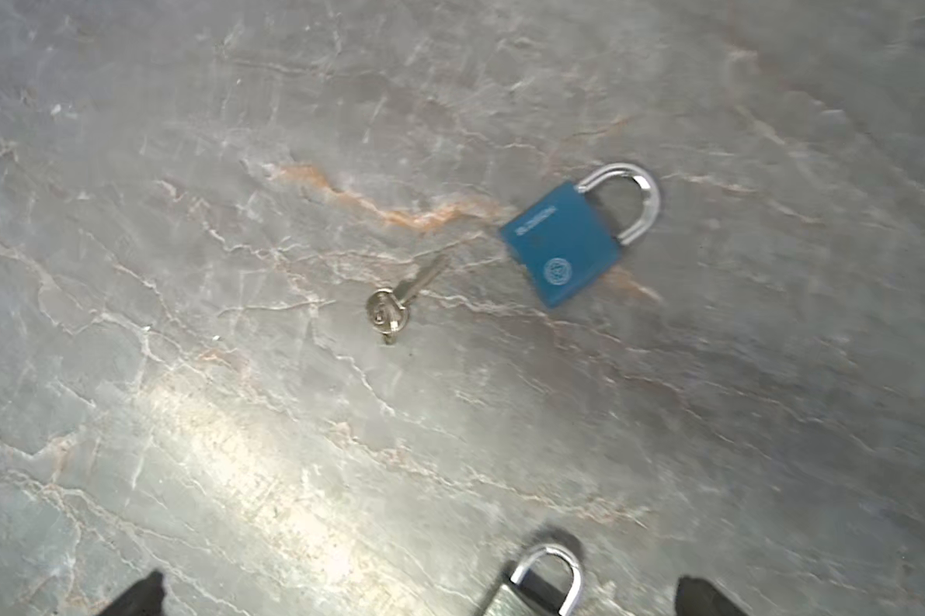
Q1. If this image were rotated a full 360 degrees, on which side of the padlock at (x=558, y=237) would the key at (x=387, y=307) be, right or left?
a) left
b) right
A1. a

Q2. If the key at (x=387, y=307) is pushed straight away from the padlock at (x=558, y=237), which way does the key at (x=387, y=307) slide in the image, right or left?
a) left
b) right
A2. a

